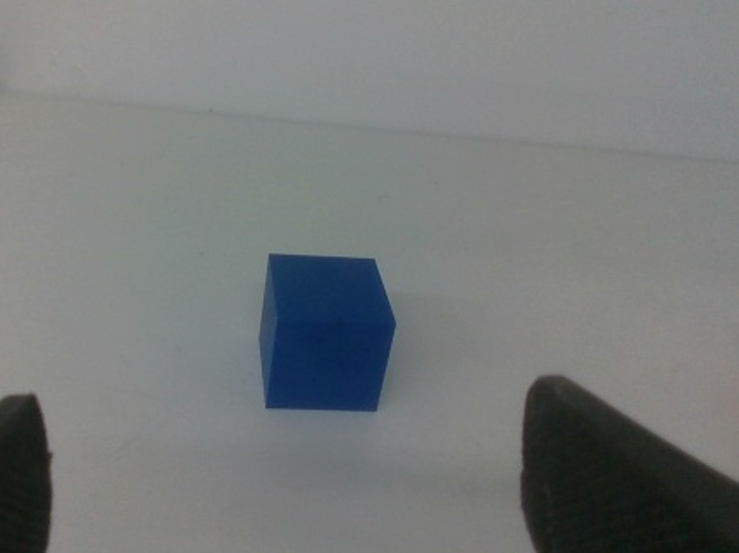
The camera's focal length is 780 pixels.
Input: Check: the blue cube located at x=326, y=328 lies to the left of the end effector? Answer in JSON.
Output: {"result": false}
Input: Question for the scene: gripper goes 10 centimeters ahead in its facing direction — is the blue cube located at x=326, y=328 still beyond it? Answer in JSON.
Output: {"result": true}
